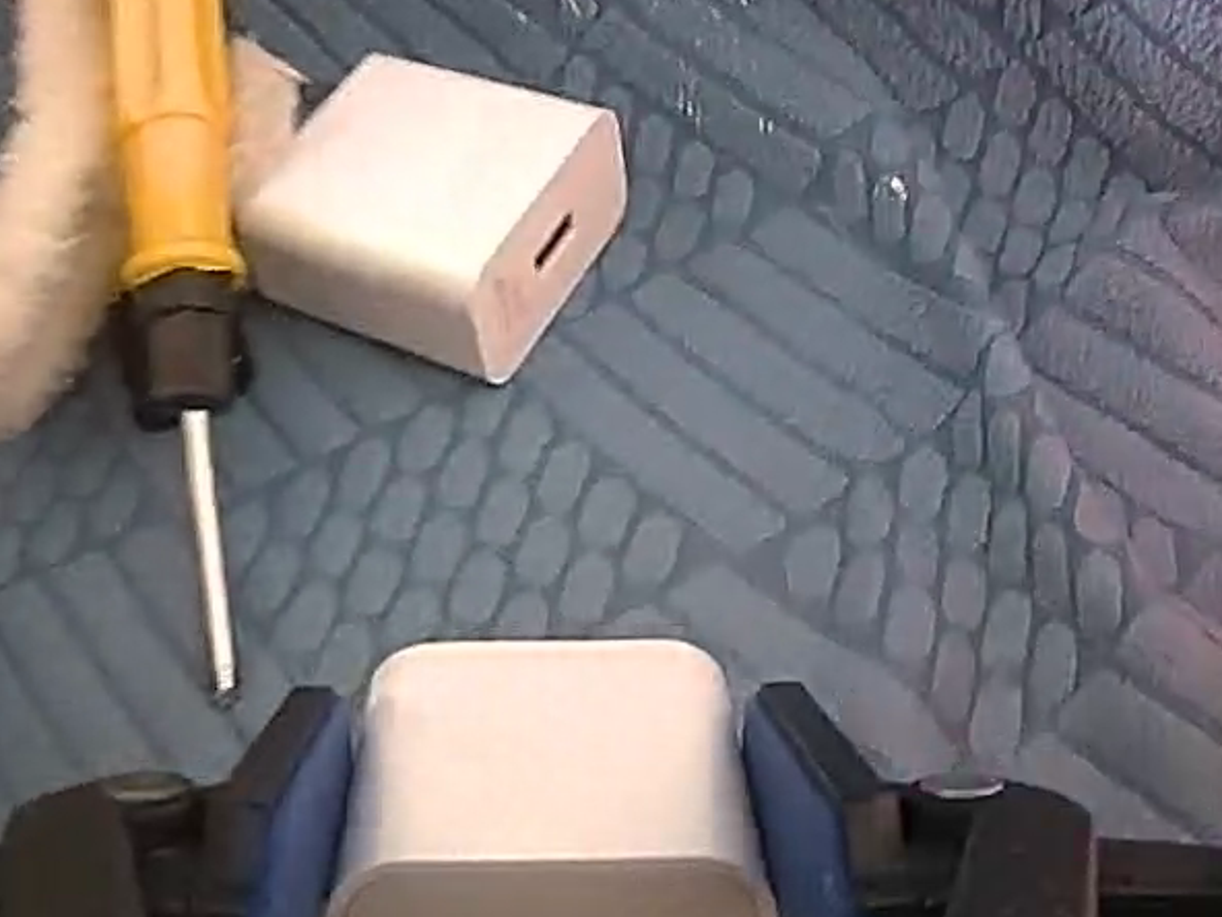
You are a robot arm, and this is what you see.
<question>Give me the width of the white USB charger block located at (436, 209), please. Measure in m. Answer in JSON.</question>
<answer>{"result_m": 0.057}</answer>
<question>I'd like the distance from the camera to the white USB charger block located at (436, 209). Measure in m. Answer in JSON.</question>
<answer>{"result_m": 0.259}</answer>
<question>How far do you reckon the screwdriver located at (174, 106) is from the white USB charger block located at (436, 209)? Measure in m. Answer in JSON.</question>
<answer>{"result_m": 0.048}</answer>
